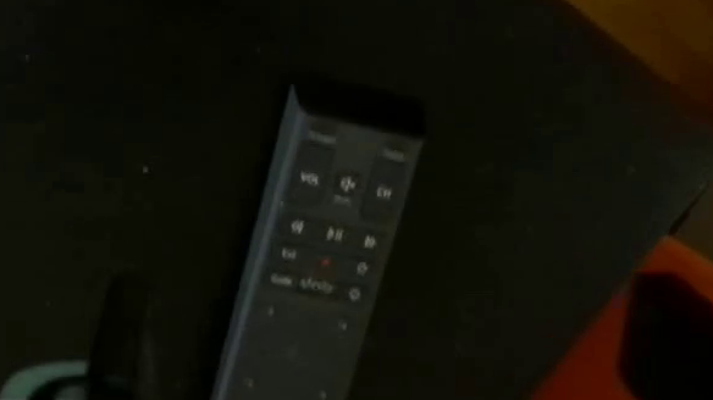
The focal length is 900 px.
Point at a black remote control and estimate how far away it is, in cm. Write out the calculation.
Pixel: (343, 165)
Edges: (245, 267), (374, 300)
Span in pixels = sqrt((374 - 245)^2 + (300 - 267)^2) = 133 px
Physical span: about 4.7 cm
Distance from the camera = focal length * physical span / span in pixels = 900 * 4.7 / 133 = 31.8 cm
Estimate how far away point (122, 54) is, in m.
0.285
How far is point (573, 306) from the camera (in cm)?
34.4
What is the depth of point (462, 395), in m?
0.351
